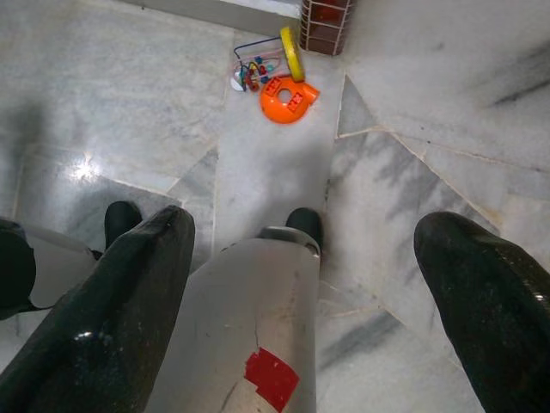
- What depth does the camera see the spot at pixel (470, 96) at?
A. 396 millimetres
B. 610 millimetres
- B
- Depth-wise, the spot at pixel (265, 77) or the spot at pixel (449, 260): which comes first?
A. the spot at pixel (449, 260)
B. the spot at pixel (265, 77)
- A
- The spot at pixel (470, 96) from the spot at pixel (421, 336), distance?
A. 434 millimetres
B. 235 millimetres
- A
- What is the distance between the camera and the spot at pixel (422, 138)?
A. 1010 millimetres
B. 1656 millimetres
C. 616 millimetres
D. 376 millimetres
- C
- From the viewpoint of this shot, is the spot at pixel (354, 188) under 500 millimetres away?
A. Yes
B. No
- B
